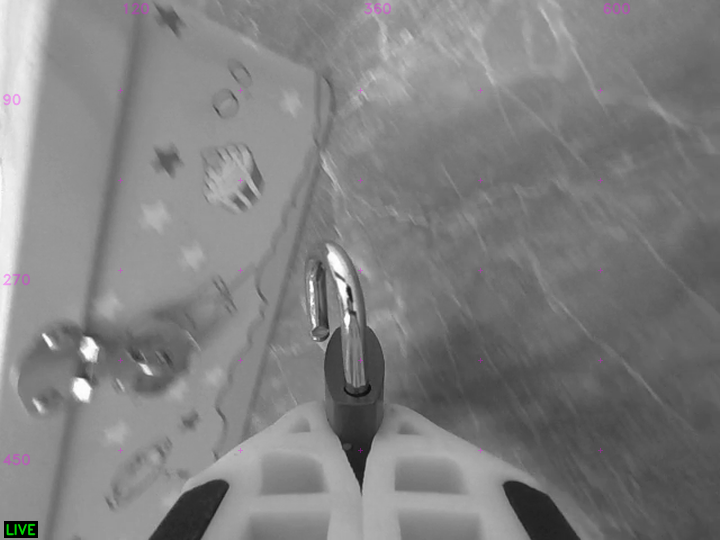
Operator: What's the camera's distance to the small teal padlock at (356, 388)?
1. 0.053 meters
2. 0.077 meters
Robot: 2
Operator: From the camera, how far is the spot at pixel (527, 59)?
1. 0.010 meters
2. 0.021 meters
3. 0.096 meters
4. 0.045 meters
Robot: 3
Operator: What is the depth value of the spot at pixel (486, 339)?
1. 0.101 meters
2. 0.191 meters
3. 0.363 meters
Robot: 1
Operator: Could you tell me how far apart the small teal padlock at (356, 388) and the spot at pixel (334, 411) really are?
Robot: 0.006 meters.
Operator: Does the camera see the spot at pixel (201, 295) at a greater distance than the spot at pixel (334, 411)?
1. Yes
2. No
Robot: 1
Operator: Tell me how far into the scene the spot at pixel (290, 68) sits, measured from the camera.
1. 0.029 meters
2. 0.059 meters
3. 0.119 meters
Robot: 3
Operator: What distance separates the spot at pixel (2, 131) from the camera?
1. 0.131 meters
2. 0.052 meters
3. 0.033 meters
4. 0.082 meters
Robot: 4
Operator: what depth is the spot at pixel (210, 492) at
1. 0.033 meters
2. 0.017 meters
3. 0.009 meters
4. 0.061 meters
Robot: 4
